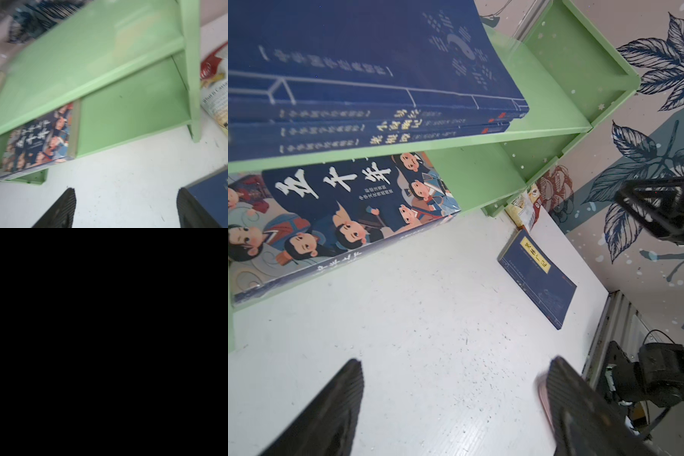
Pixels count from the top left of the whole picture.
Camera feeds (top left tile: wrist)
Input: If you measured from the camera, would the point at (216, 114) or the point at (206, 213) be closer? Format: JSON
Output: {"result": "point at (206, 213)"}
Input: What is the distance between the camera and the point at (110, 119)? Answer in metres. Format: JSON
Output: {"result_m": 0.314}
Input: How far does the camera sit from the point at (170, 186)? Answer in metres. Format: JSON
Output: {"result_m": 0.309}
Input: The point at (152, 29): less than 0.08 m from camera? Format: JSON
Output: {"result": false}
